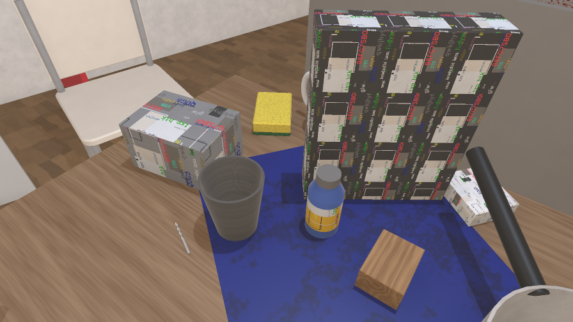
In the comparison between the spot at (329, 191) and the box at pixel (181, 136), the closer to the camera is the spot at (329, 191).
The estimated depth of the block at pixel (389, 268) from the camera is 16 inches.
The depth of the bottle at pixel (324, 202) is 17 inches.
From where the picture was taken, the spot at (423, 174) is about 19 inches away.
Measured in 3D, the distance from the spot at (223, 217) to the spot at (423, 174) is 11 inches.
